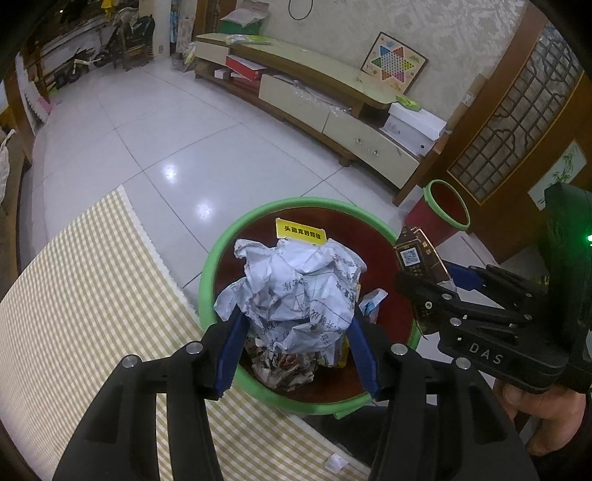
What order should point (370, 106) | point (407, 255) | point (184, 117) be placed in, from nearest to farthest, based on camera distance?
point (407, 255) < point (370, 106) < point (184, 117)

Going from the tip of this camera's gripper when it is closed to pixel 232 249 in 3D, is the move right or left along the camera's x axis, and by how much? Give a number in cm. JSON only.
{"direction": "left", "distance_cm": 6.4}

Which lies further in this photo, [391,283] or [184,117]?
[184,117]

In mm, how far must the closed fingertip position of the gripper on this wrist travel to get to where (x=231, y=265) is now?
118

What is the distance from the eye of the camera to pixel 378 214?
0.964 m

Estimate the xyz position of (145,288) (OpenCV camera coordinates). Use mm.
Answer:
(-162, 43, 204)

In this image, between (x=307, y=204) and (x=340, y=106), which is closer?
(x=307, y=204)

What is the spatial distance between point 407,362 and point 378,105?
972 mm

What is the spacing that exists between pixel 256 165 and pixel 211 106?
2.150 ft

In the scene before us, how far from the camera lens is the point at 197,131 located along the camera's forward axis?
39.51 inches

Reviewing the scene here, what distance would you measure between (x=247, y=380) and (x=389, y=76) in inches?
54.15

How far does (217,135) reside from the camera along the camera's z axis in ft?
3.313

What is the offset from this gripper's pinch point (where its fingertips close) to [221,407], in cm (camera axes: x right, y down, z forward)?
(-7.0, 11.4, 3.7)

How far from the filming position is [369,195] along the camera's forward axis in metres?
1.010

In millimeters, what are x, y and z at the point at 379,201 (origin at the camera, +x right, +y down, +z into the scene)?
(392, -222, 1005)

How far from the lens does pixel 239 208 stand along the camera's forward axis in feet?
2.693

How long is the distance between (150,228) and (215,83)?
1.345 m

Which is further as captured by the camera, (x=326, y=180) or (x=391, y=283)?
(x=326, y=180)

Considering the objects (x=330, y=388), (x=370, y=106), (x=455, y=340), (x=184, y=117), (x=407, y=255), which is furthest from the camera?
(x=184, y=117)

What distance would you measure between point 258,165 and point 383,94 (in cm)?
66.8

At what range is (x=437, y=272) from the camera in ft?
0.529

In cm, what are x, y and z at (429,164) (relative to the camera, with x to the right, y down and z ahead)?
(54.8, -34.7, 77.4)

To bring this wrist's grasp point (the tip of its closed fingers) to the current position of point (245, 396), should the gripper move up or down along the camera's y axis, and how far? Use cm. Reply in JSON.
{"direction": "down", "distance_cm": 10.4}

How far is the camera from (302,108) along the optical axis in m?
1.000

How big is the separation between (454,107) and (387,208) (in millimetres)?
692

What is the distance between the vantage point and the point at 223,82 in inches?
46.95

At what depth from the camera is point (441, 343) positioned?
0.318 ft
